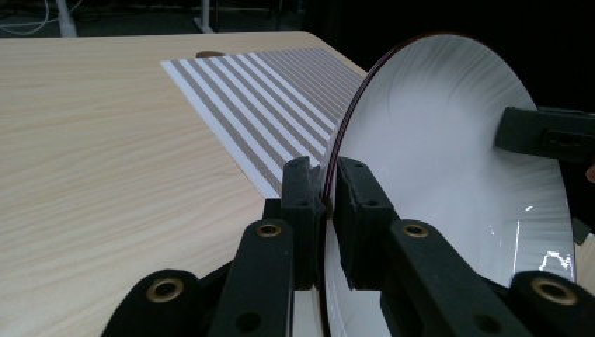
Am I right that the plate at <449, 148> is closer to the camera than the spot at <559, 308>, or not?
no

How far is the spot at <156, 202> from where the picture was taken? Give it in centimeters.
24.8 centimeters

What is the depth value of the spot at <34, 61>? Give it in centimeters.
34.5 centimeters

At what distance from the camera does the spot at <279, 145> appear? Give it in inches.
13.2 inches

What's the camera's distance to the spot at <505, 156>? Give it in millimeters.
177 millimeters

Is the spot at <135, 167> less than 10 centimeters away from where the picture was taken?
no

